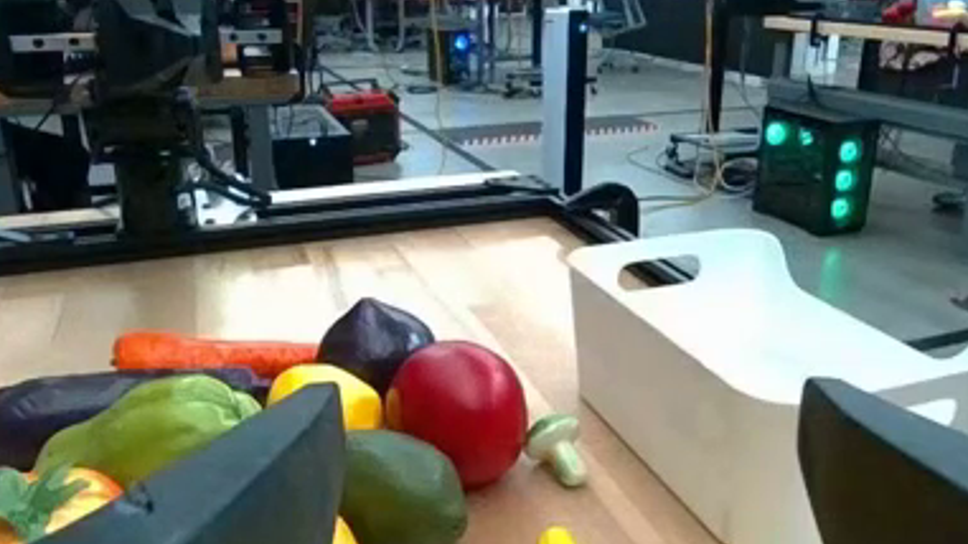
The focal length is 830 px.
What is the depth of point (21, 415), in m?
0.377
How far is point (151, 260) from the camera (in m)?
0.730
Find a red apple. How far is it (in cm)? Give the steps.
Location: (458, 408)
Edge pixels: (406, 360), (518, 452)
Span in pixels = √((518 - 406)² + (452 - 360)²) = 145 px
Real span ≈ 6.9 cm
Distance = focal length · real span / span in pixels = 830 · 6.9 / 145 = 39.5 cm
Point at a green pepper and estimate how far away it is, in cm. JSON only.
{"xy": [176, 413], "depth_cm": 33.0}
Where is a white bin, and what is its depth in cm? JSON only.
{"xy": [661, 392], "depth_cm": 38.2}
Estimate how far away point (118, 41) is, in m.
0.506
